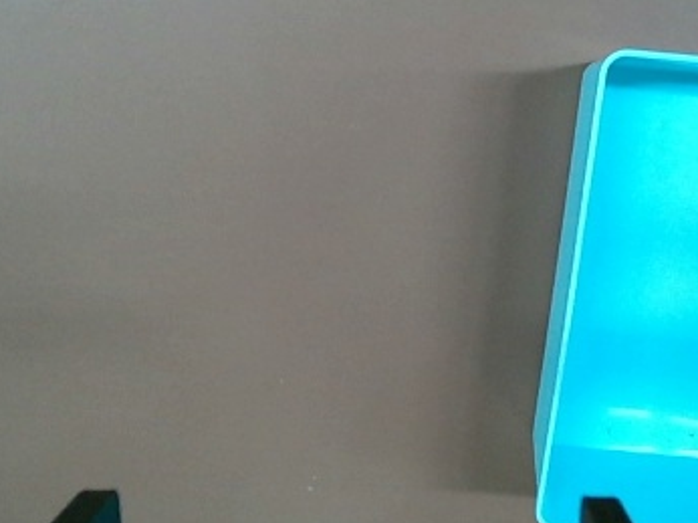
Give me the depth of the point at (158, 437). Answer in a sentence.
The distance from the camera to the point at (158, 437) is 65.0 cm.
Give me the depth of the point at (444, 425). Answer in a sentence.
The distance from the camera to the point at (444, 425) is 62.2 cm.
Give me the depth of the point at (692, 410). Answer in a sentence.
The distance from the camera to the point at (692, 410) is 59.8 cm.
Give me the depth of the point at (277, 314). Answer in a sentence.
The distance from the camera to the point at (277, 314) is 60.9 cm.
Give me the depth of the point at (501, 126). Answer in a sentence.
The distance from the camera to the point at (501, 126) is 55.1 cm.
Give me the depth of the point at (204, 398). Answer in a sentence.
The distance from the camera to the point at (204, 398) is 63.6 cm.
